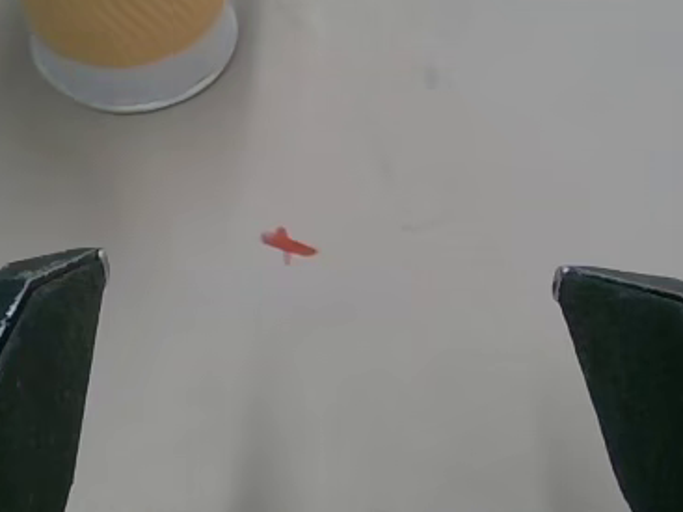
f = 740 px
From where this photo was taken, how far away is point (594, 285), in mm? The camera is 97 millimetres from point (594, 285).
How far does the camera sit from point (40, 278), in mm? 76 millimetres, roughly.
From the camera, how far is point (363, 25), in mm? Approximately 271 millimetres.
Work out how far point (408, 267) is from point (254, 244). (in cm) I'd say 4.8 centimetres.
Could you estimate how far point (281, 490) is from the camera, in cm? 19.1 centimetres.
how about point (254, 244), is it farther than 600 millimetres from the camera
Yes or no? No
